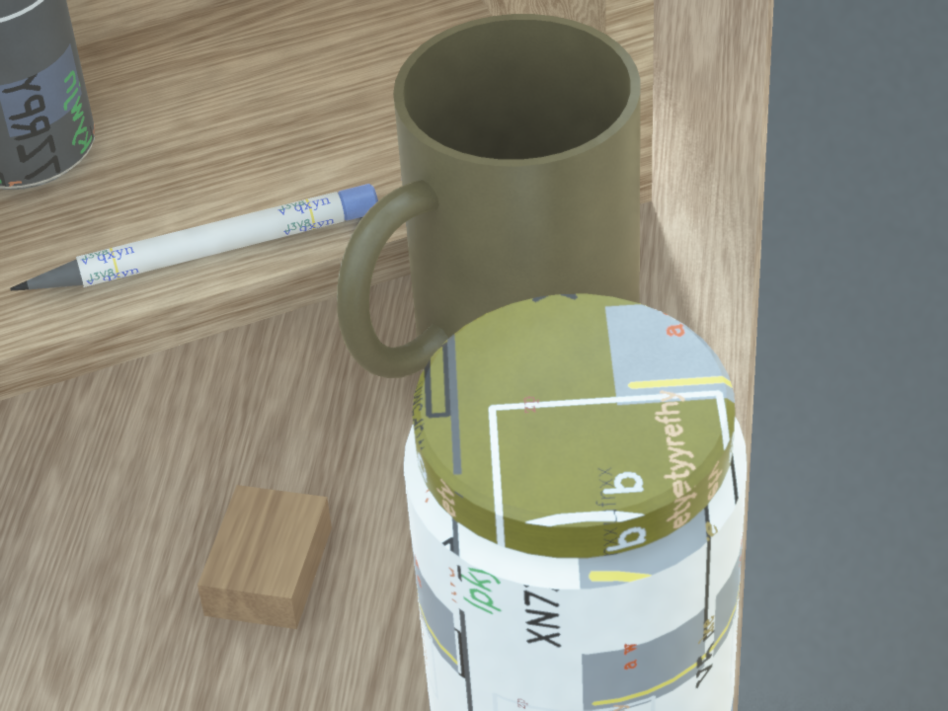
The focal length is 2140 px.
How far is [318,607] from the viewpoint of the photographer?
0.643 metres

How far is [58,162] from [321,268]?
0.106 metres

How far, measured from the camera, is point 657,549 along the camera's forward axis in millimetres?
492

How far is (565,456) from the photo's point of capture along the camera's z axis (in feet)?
1.614

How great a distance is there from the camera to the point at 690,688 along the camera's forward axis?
533 millimetres

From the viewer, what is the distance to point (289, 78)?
31.56 inches

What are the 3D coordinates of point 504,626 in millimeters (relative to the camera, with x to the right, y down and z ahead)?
(7, 64, 506)

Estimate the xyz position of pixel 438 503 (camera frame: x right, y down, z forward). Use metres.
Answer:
(-0.008, 0.035, 0.500)

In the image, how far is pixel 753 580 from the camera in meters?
1.517

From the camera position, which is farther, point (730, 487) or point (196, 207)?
point (196, 207)

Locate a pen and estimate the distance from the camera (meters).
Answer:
(207, 239), 0.725 meters

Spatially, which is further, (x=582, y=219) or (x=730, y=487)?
(x=582, y=219)

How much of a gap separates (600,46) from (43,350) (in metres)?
0.209

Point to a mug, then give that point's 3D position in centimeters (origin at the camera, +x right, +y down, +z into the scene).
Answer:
(497, 205), at (0.7, -4.4, 63.1)

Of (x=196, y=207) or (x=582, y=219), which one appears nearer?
(x=582, y=219)

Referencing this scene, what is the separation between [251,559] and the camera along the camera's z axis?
2.097 ft

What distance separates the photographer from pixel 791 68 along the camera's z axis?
1933mm

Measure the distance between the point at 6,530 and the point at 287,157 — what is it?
0.584 ft

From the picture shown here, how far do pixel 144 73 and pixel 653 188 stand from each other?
0.650 feet
